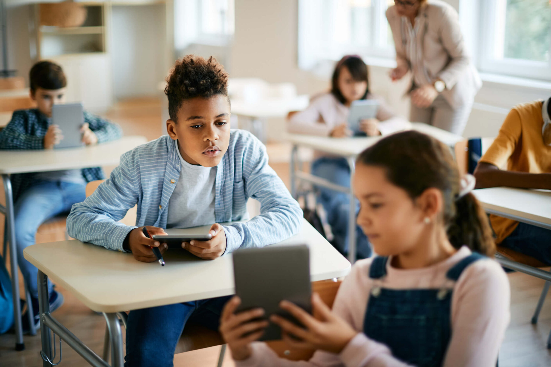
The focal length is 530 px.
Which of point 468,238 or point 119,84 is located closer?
point 468,238

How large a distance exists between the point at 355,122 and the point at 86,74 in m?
5.81

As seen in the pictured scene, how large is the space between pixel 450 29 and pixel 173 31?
6.12 m

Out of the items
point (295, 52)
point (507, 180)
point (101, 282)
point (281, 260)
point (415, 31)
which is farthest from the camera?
point (295, 52)

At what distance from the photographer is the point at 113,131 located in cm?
261

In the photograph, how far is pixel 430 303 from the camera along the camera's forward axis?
85cm

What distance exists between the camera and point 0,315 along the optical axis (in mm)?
2127

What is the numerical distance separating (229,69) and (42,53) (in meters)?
2.82

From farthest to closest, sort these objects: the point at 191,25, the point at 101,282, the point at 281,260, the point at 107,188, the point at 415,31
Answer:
1. the point at 191,25
2. the point at 415,31
3. the point at 107,188
4. the point at 101,282
5. the point at 281,260

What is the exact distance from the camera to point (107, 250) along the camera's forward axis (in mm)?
1338

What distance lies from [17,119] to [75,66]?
214 inches

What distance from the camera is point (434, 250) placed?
874 mm

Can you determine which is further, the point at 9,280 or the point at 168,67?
the point at 168,67

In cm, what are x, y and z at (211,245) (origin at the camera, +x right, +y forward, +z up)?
(-15, 124, -15)

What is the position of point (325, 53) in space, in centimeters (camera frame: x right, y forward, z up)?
(53, 559, 137)

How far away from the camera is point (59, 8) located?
283 inches

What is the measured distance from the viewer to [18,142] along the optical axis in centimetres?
237

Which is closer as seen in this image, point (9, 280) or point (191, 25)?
point (9, 280)

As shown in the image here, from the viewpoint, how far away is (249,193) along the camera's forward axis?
61.3 inches

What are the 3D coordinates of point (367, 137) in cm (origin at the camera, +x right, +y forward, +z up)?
(50, 285, 25)

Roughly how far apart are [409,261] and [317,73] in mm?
4707

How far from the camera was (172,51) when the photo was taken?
8.24 m

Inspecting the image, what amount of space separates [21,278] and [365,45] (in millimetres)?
3706
